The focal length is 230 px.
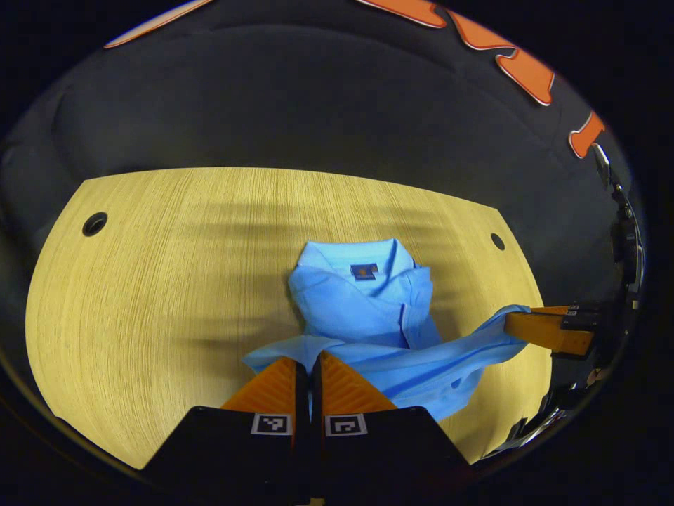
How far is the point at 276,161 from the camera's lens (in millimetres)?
363

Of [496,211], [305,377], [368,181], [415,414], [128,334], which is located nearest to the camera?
[415,414]

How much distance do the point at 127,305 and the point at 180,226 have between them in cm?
15.3

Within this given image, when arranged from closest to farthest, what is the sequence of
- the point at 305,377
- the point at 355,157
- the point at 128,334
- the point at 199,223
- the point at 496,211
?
the point at 305,377 < the point at 128,334 < the point at 199,223 < the point at 355,157 < the point at 496,211

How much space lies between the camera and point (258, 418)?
61 millimetres

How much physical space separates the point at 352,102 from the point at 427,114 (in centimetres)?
13.9

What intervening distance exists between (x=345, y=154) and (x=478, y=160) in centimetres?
30.3

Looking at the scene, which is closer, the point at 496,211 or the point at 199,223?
the point at 199,223

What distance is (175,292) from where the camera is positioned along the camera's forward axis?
0.216m

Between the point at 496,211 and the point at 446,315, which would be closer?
the point at 446,315

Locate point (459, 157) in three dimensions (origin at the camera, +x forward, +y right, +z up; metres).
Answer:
(0.386, 0.266, 0.229)

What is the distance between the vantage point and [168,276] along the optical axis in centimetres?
22.4

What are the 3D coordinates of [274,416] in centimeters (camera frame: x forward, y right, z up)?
(6.4, -2.2, -7.4)

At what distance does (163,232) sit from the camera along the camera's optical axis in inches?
10.08

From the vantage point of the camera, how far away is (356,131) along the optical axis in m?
0.322

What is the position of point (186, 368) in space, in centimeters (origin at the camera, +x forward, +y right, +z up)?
(17.0, -15.7, -14.1)

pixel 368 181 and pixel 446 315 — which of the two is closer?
pixel 446 315

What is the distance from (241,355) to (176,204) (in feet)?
0.939

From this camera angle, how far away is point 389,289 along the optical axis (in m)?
0.283

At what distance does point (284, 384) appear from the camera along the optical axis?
0.327 feet

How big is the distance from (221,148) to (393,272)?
351 millimetres

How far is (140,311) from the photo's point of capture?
185mm

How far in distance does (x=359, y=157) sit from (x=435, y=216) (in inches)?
8.13
